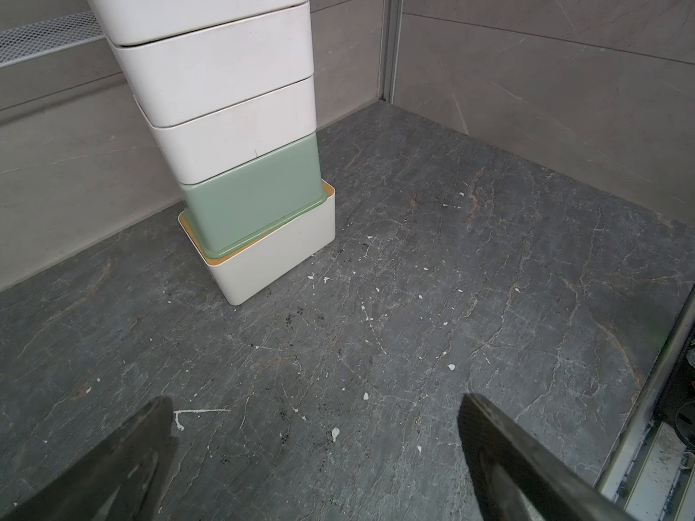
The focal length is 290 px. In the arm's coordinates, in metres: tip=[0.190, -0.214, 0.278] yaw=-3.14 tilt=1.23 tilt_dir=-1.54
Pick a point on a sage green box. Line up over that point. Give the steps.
Sage green box: pixel (258, 204)
Going straight down, the gripper lands at: (340, 506)
Gap right in the picture ≈ -0.085 m
Gap up in the picture ≈ 0.266 m
Picture right, in the arm's axes = (cos(yaw), sin(yaw)) = (cos(-3.14), sin(-3.14)) = (-1.000, -0.002)
Picture up, in the arm's axes = (-sin(yaw), cos(yaw)) = (0.002, -1.000)
Move = gap right * picture right + gap up * picture up = -0.085 * (-1.000, -0.002) + 0.266 * (0.002, -1.000) = (0.086, -0.266) m
Target = tip + move = (0.190, -0.214) + (0.086, -0.266) = (0.276, -0.480) m
Distance to move = sqrt(0.086^2 + (-0.266)^2) = 0.280 m
Lined up before moving (within 0.02 m)? 0.280 >= 0.02, so no
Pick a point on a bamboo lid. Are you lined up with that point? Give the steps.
Bamboo lid: pixel (220, 260)
Going straight down, the gripper lands at: (340, 506)
Gap right in the picture ≈ -0.138 m
Gap up in the picture ≈ 0.221 m
Picture right, in the arm's axes = (cos(yaw), sin(yaw)) = (cos(-3.14), sin(-3.14)) = (-1.000, -0.002)
Picture up, in the arm's axes = (-sin(yaw), cos(yaw)) = (0.002, -1.000)
Move = gap right * picture right + gap up * picture up = -0.138 * (-1.000, -0.002) + 0.221 * (0.002, -1.000) = (0.138, -0.221) m
Target = tip + move = (0.190, -0.214) + (0.138, -0.221) = (0.328, -0.435) m
Distance to move = sqrt(0.138^2 + (-0.221)^2) = 0.261 m
Lined up (within 0.02 m)? 0.261 >= 0.02, so no
